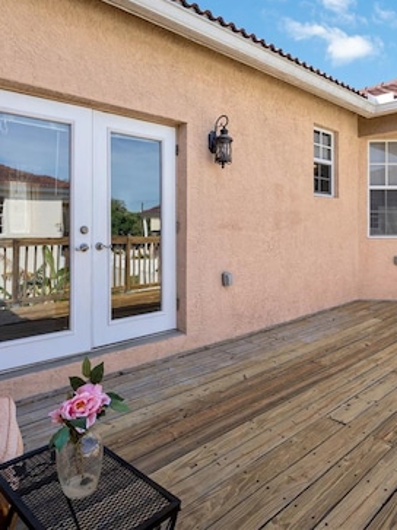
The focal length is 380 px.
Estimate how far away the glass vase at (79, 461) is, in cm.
135.6
